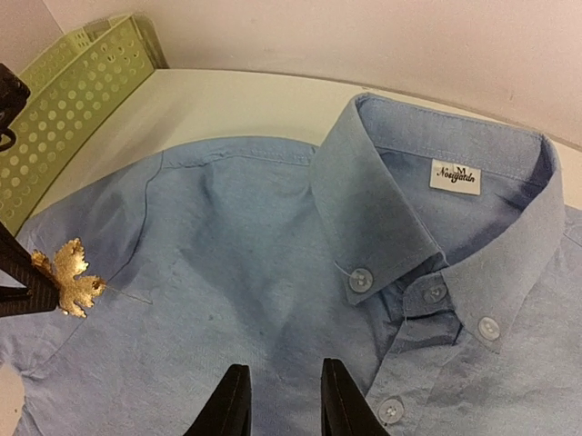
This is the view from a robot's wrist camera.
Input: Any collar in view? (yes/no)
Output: yes
